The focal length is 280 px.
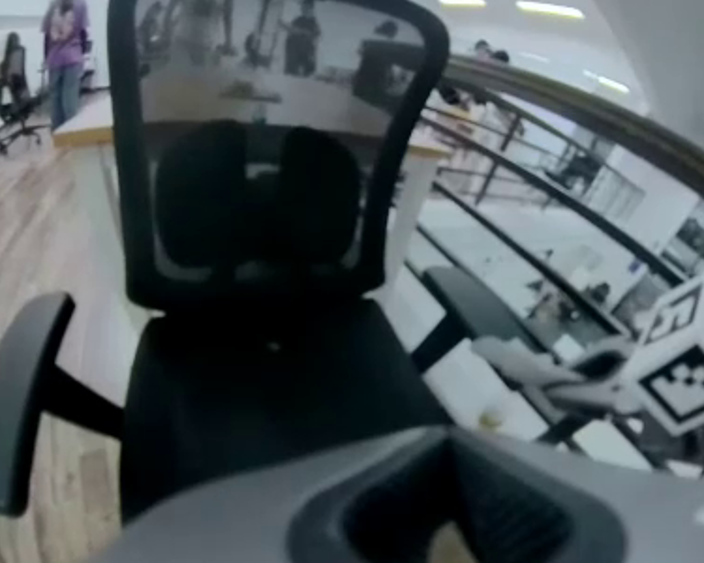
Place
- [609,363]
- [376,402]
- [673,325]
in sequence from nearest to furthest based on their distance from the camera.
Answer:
1. [673,325]
2. [609,363]
3. [376,402]

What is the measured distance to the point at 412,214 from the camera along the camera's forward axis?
759 mm

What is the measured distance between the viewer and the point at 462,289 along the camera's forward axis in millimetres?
400

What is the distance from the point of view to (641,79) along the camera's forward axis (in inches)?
65.84

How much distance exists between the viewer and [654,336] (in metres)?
0.116

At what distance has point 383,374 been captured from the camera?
18.81 inches

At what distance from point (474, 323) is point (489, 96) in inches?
69.45

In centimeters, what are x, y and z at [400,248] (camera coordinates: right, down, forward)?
(14.1, -9.8, 82.8)

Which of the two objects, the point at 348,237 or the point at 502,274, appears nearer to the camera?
the point at 348,237

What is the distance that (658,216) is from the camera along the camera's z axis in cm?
281.0

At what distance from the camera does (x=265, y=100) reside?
373mm

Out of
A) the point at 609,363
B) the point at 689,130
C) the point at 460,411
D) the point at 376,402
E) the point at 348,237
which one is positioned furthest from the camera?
the point at 689,130

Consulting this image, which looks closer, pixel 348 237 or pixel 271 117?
pixel 271 117

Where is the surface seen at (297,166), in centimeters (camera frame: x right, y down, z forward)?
(-8.7, -17.1, 42.4)

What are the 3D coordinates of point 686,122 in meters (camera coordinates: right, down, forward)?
(4.396, -2.404, 1.812)

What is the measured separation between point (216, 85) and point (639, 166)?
5.620 m

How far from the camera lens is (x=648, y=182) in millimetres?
2810

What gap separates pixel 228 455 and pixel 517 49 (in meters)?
6.020

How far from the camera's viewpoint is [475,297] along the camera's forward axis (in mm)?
391

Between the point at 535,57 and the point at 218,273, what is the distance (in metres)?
5.656

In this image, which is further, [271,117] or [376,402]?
[376,402]

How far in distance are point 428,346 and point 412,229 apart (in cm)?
41.4

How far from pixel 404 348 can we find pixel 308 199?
1.033 ft
